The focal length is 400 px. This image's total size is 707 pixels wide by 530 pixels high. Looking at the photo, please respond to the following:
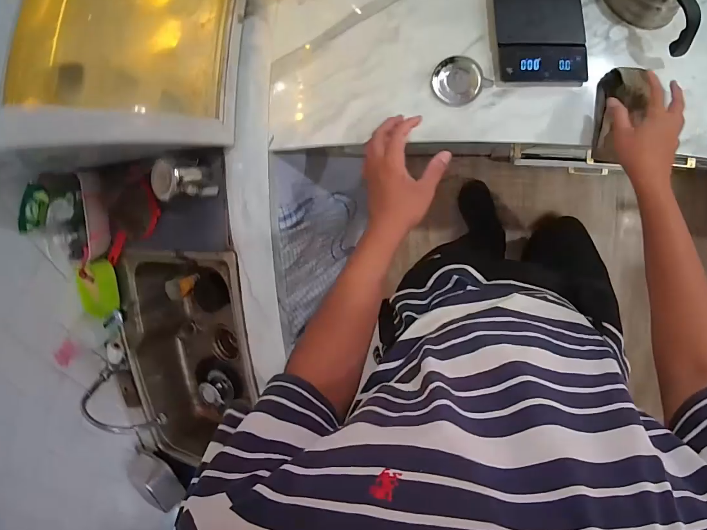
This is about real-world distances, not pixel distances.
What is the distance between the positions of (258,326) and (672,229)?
0.664 meters

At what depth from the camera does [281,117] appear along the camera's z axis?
2.009 ft

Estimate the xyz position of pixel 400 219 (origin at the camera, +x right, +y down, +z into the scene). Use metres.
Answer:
(0.057, -0.055, 0.475)

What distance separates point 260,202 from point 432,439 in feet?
1.679

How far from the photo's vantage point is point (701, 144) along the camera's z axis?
0.408m

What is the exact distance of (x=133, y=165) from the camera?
0.665 m

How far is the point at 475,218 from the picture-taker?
132.5 centimetres

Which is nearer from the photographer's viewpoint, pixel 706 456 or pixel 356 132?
pixel 706 456

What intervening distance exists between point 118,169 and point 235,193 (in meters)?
0.279

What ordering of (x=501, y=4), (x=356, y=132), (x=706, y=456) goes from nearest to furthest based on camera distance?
(x=706, y=456), (x=501, y=4), (x=356, y=132)

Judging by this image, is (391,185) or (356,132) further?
(356,132)

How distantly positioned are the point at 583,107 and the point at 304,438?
0.549m

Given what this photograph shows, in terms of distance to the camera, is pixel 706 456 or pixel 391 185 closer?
pixel 706 456

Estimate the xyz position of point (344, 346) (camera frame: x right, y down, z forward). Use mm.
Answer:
(-13, 94, 458)

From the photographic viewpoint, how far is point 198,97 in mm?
544

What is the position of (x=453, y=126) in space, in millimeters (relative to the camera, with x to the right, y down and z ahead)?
(138, -201, 536)

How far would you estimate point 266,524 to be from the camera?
0.200 m

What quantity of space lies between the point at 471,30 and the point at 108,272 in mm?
883

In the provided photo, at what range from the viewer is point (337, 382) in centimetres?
44.0

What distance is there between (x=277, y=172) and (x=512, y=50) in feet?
1.405

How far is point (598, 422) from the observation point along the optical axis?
8.90 inches

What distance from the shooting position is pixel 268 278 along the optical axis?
0.681 m

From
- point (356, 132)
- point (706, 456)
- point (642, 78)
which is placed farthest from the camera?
point (356, 132)
